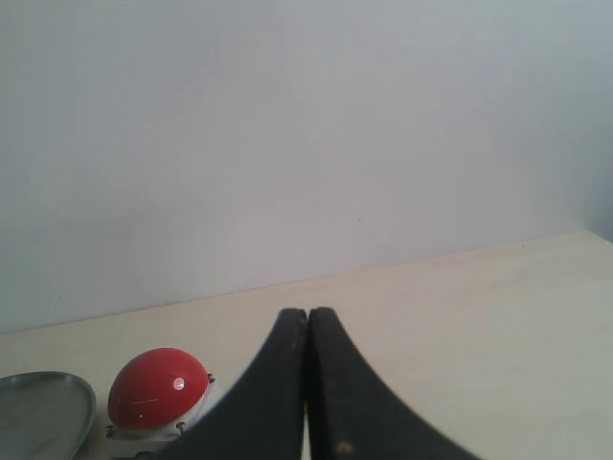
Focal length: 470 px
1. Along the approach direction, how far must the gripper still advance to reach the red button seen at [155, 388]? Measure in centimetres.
That'd be 24.0 centimetres.
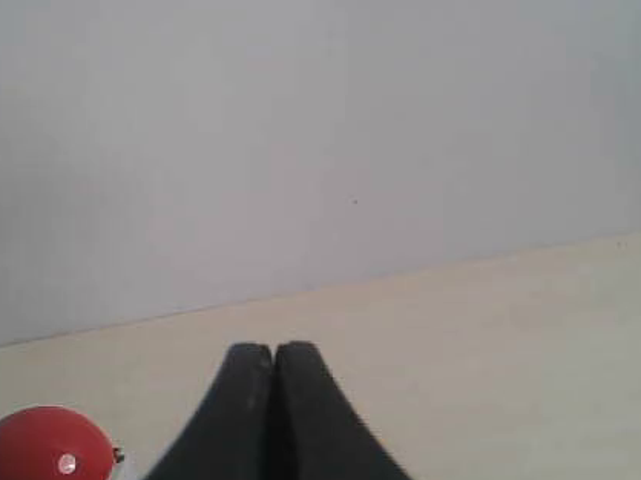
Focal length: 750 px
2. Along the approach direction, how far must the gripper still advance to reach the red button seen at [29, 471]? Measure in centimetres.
That'd be 24.0 centimetres.
